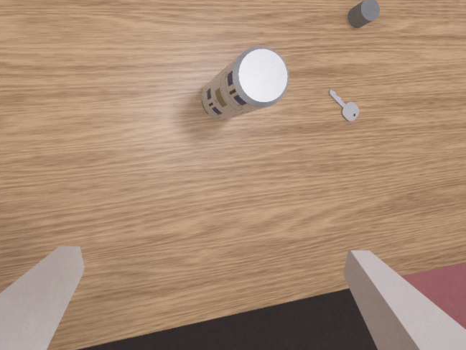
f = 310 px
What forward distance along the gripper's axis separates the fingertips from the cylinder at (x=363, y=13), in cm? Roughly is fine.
36 cm.
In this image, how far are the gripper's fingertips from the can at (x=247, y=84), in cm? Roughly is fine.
18 cm.
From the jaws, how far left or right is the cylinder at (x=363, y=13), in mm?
197 mm right.
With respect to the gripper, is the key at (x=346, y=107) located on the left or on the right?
Right.
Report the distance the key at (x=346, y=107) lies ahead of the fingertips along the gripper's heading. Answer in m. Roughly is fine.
0.34 m.
